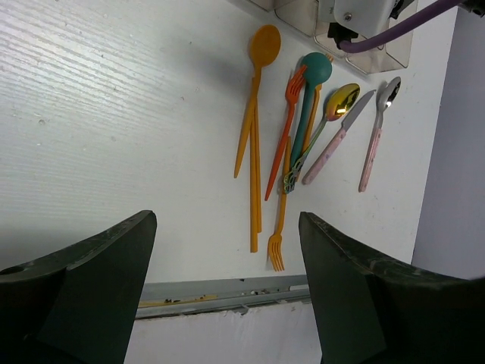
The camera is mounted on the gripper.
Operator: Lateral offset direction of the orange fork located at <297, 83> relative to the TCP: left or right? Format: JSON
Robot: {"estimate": "right"}
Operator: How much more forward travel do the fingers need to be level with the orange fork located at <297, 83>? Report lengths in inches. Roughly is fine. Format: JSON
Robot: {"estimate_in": 10}
